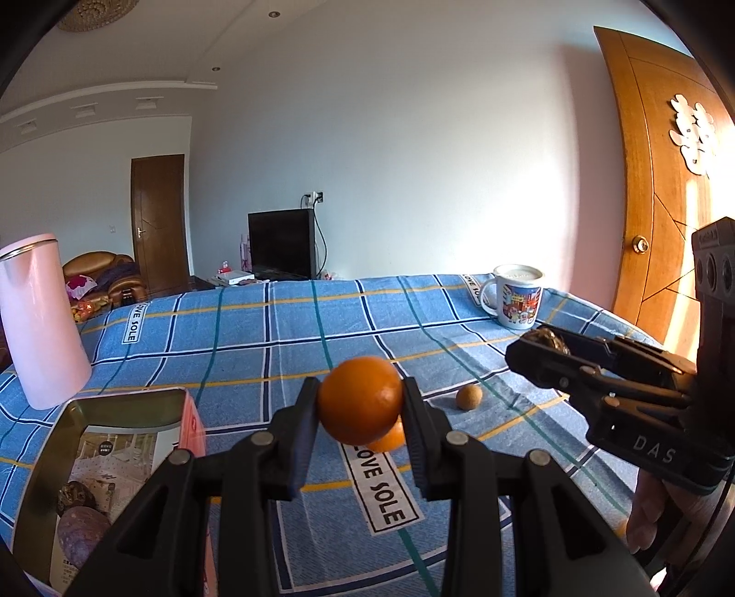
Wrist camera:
- Determine whether the spot at (212, 97) is located at a distance greater than 1 meter from the camera. Reply YES or NO.
- YES.
- Determine whether the spot at (183, 150) is located at a distance greater than 2 meters from the camera. Reply YES or NO.
- YES.
- Determine whether the spot at (221, 466) is located at a distance greater than 0.03 meters from the camera. Reply YES or NO.
- YES.
- Determine whether the spot at (391, 135) is located at a distance greater than 0.6 meters from the camera. Reply YES or NO.
- YES.
- Determine whether the spot at (335, 91) is located at a distance greater than 1 meter from the camera. Reply YES or NO.
- YES.
- Determine whether the spot at (520, 339) is located at a distance greater than 0.2 meters from the camera. Reply YES or NO.
- NO.
